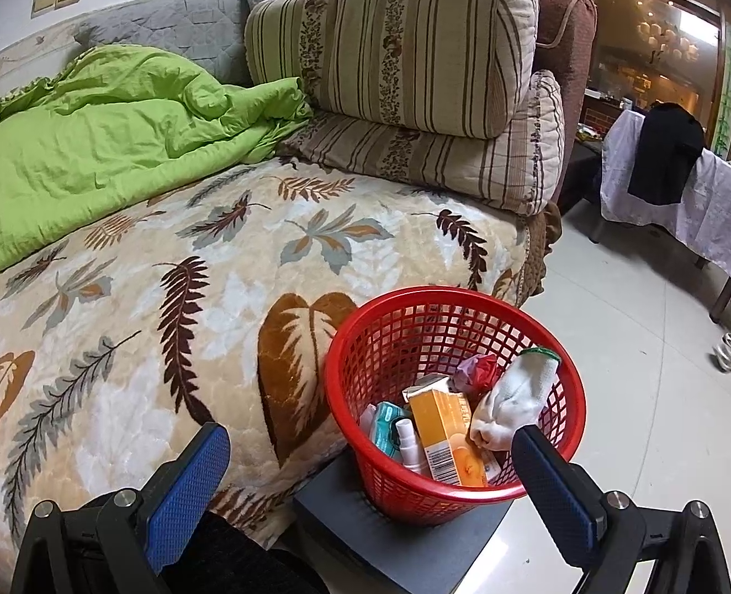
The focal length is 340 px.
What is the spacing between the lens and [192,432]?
0.696 ft

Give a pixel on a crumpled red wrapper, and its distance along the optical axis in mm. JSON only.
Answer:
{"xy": [480, 372], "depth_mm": 287}

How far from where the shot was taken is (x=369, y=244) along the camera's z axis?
0.404 m

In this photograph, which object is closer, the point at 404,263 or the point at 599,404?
the point at 404,263

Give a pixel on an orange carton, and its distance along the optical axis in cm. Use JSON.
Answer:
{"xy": [446, 433], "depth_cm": 25.4}

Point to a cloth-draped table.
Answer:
(698, 195)

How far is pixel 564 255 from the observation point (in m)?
1.371

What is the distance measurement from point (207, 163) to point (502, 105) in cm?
57.8

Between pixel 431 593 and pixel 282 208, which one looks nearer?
pixel 431 593

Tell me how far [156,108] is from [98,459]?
795 mm

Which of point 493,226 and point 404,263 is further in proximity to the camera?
point 493,226

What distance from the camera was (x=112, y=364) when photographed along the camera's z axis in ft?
0.765

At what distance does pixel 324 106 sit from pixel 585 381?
1.018m

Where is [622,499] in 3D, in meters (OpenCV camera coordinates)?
(0.064, 0.048, 0.054)

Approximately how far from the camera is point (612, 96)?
1952 mm

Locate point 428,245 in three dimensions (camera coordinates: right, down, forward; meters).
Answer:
(0.078, -0.064, 0.415)

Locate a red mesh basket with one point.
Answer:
(422,328)

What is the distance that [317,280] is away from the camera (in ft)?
1.127

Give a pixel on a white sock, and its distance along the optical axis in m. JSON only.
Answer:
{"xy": [515, 399], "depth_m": 0.256}

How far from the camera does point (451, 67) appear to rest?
440 millimetres

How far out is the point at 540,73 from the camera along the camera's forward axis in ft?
1.562

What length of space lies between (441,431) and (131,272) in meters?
0.401
